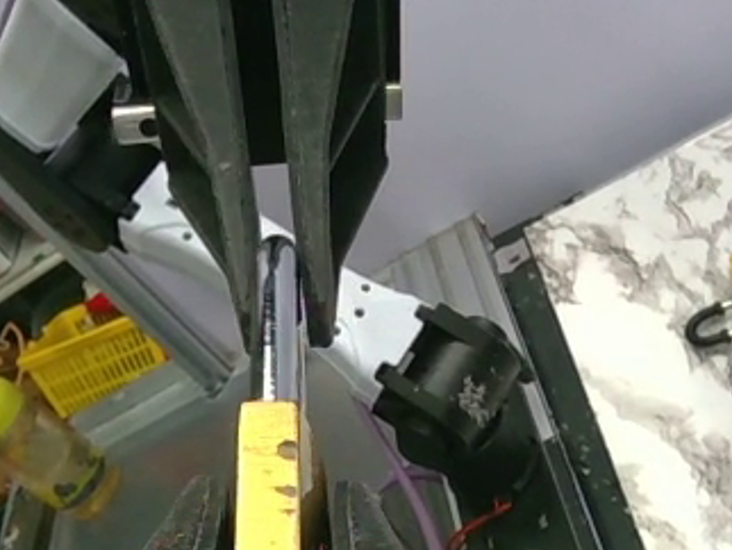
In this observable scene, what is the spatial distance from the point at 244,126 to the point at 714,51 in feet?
2.226

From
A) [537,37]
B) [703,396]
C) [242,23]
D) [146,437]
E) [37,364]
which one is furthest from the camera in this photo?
[37,364]

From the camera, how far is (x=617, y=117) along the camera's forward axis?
31.56 inches

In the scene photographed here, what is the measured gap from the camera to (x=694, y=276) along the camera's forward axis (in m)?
0.666

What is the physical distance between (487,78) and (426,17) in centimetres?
7.6

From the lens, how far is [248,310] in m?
0.185

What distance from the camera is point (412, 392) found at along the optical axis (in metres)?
0.527

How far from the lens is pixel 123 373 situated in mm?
1972

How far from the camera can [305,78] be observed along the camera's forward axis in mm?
191

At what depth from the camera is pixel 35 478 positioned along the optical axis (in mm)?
801

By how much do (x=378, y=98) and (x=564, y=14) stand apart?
0.554m

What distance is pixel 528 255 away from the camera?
0.789m

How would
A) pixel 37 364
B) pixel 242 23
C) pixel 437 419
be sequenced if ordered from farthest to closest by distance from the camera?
1. pixel 37 364
2. pixel 437 419
3. pixel 242 23

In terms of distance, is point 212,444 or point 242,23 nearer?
point 242,23

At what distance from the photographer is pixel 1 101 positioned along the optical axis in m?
0.487

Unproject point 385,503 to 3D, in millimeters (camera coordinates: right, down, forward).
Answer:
(15, 174, 665)

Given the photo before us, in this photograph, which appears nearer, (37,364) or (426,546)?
(426,546)

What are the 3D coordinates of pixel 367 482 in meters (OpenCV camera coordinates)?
(0.001, 0.164, 0.689)

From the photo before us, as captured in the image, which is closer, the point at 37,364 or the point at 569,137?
the point at 569,137

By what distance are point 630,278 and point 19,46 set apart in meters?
0.469

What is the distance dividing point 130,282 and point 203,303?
0.081 metres

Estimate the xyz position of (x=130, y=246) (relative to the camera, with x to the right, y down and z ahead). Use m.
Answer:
(-0.148, -0.017, 0.561)

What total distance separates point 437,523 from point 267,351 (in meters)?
0.502
